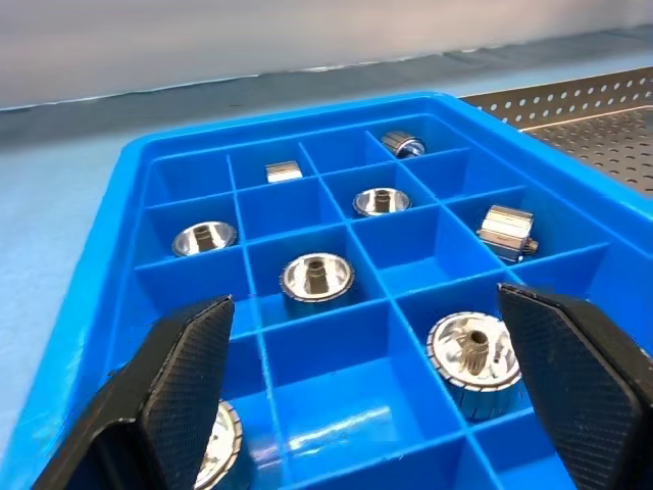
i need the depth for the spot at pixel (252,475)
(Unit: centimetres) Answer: The camera is 14.3 centimetres from the spot at pixel (252,475).
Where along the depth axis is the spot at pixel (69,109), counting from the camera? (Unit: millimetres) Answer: I'd say 505 millimetres.
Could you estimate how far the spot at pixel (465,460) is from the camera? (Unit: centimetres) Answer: It's roughly 11.6 centimetres from the lens.
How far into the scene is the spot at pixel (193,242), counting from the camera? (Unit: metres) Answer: The camera is 0.219 metres from the spot at pixel (193,242).
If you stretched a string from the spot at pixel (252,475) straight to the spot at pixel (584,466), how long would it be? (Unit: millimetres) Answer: Estimated: 111 millimetres.
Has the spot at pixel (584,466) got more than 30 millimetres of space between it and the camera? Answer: Yep
